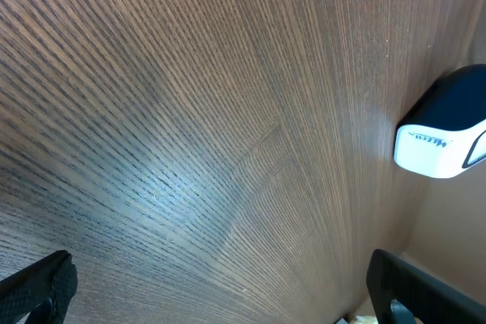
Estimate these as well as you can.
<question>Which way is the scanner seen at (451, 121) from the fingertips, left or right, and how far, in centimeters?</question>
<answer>22 right</answer>
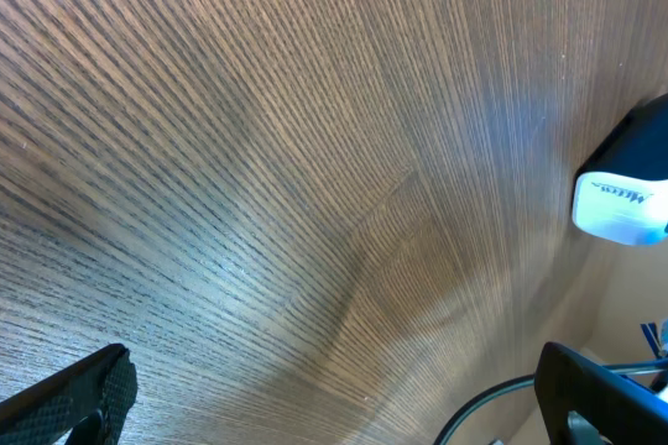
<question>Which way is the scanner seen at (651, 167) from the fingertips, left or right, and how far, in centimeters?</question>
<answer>22 right</answer>
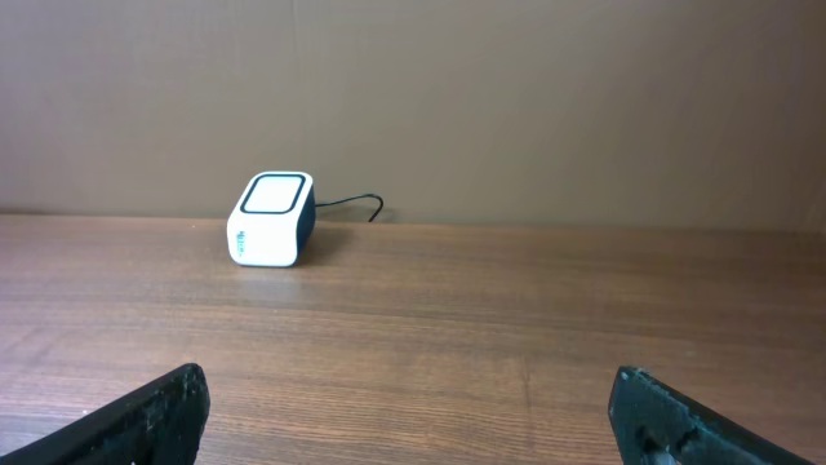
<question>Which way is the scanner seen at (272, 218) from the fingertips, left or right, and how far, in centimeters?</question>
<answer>17 left</answer>
